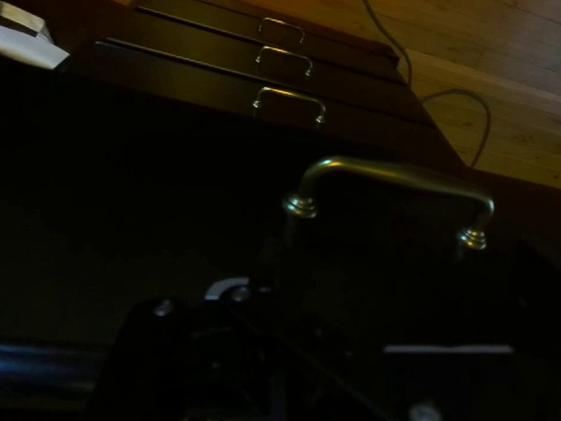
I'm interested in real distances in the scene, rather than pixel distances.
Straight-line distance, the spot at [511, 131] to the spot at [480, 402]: 1.5 metres.
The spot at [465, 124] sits 1.3 metres from the camera.
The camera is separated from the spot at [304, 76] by 0.8 metres.
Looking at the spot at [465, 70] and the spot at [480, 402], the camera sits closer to the spot at [480, 402].
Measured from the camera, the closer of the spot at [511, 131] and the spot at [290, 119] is the spot at [290, 119].
